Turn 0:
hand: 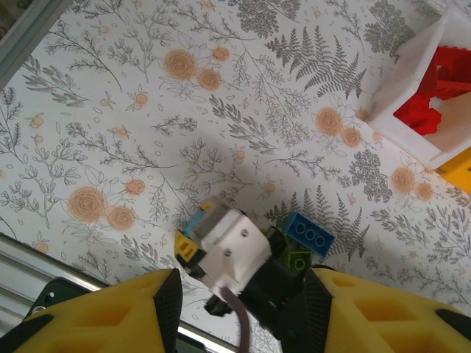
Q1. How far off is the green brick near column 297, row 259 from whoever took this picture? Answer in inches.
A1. About 14.0 inches.

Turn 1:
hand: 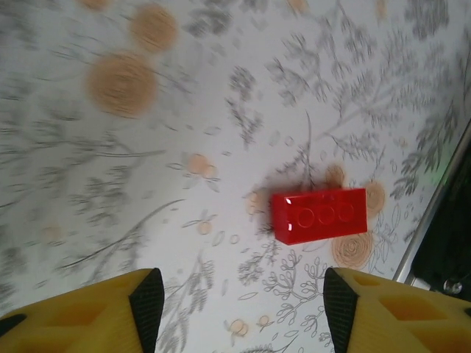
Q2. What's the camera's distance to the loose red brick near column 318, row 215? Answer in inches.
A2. About 7.5 inches.

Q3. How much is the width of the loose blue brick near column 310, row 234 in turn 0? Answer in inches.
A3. About 1.2 inches.

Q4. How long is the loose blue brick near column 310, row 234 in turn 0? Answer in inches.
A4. About 2.7 inches.

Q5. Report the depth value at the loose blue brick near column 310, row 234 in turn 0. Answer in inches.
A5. About 14.5 inches.

